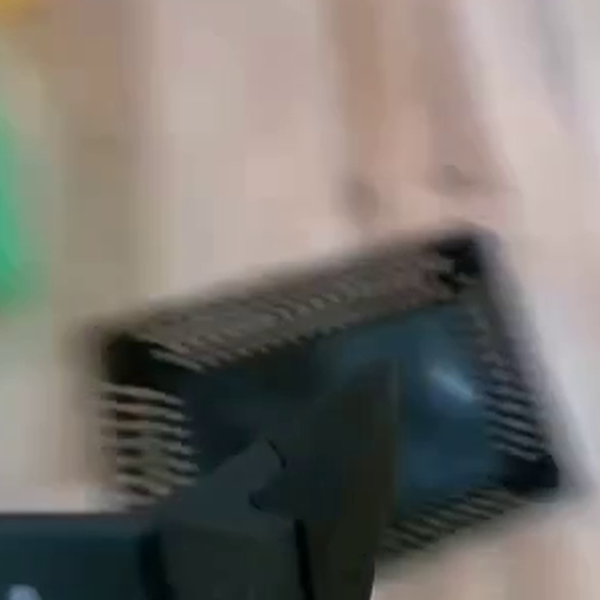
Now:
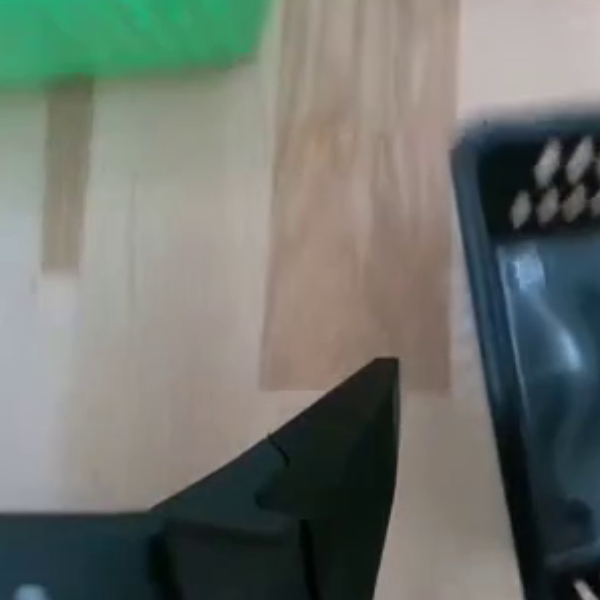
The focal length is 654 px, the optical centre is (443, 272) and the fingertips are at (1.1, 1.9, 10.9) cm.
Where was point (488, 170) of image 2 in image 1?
[116, 363]
